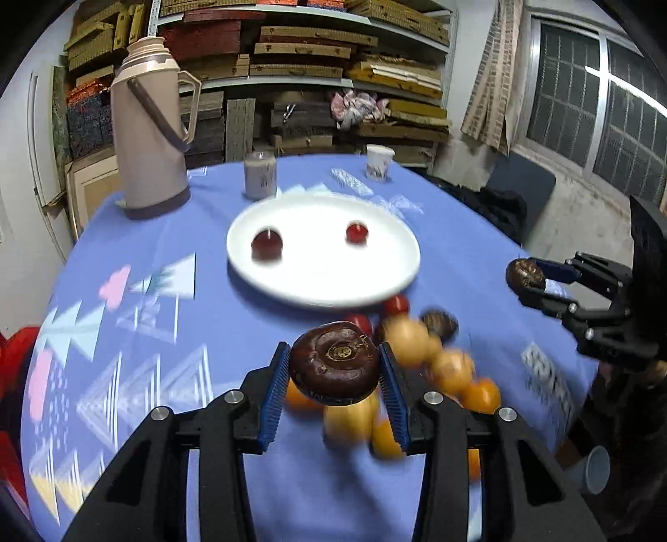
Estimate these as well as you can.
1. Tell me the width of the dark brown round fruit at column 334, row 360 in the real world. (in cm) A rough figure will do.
4
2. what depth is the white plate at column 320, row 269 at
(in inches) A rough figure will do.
13
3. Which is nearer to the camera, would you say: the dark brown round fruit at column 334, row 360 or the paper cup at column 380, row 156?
dark brown round fruit
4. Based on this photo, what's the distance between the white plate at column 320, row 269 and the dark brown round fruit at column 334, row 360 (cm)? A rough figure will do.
22
